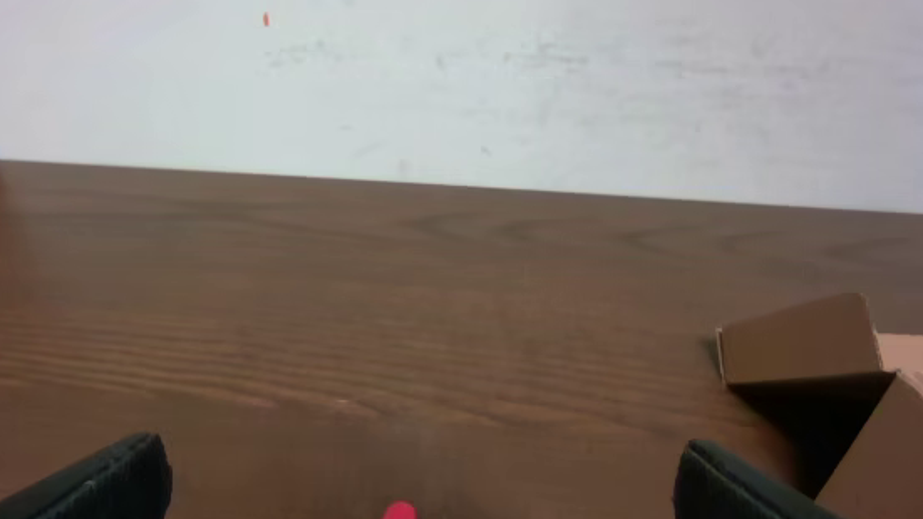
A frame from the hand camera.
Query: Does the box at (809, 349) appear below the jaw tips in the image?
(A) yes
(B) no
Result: B
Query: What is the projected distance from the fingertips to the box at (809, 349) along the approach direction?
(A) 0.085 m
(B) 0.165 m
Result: B
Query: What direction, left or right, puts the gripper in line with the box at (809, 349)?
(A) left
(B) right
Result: B
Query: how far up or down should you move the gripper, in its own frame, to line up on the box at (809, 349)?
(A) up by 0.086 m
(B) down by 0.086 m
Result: B
